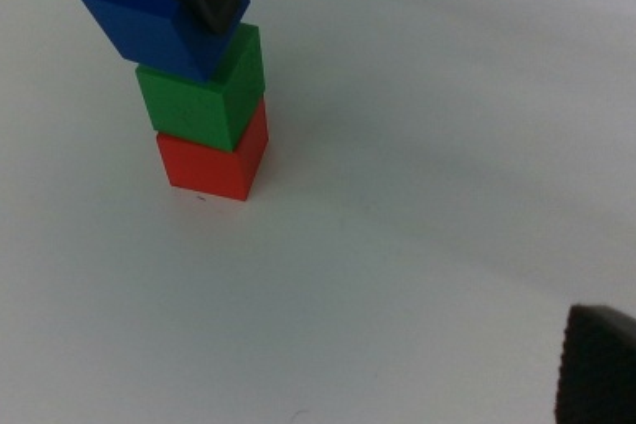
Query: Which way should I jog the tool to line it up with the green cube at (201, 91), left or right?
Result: left
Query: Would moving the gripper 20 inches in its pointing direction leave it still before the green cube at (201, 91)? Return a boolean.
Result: false
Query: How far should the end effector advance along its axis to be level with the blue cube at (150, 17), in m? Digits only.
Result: 0.218
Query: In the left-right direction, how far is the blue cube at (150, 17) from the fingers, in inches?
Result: left by 1.8
